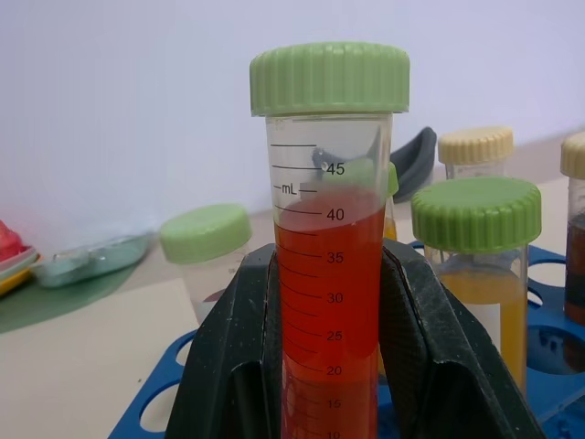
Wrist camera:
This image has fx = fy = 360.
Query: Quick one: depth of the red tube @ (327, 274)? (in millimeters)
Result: 77 millimeters
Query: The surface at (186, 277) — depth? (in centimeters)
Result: 14.5 centimeters
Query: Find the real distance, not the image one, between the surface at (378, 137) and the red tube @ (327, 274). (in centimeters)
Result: 3.0 centimeters
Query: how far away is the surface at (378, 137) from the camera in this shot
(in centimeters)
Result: 7.2 centimeters
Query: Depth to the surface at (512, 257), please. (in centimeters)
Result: 10.4 centimeters
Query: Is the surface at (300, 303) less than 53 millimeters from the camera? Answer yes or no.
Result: No
